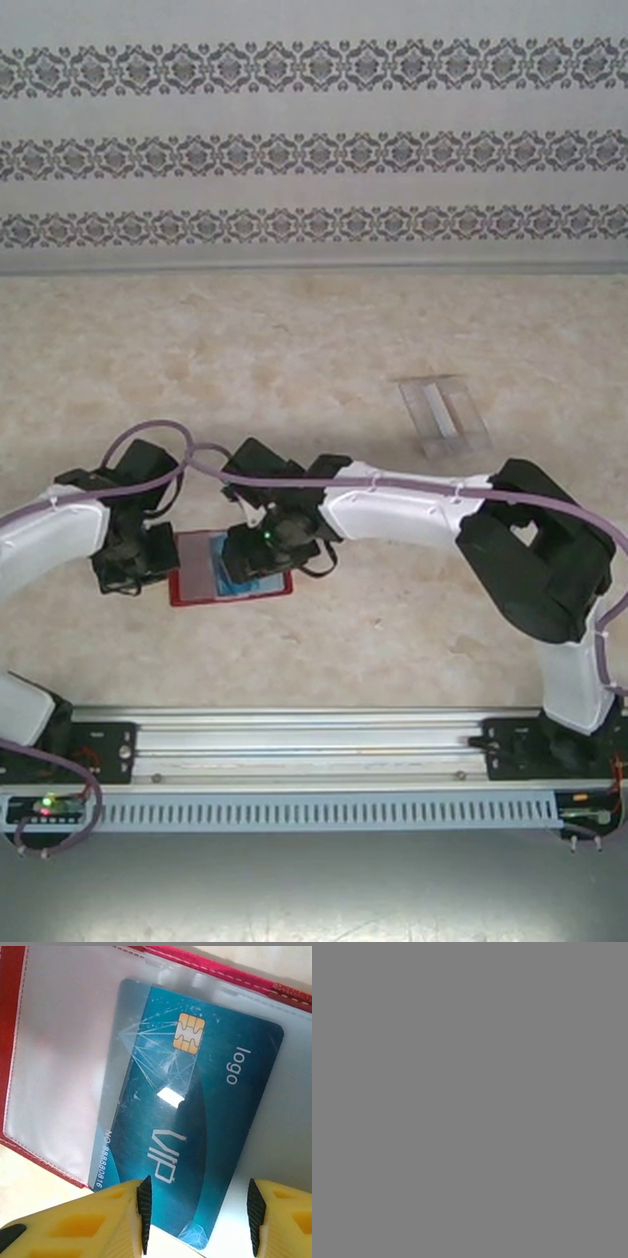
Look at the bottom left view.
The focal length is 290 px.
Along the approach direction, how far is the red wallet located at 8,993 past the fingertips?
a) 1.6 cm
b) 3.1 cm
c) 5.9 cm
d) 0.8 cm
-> c
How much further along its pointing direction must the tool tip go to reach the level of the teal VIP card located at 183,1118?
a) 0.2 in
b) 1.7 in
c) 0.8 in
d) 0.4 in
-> c
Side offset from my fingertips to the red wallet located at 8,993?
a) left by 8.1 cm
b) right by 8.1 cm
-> a
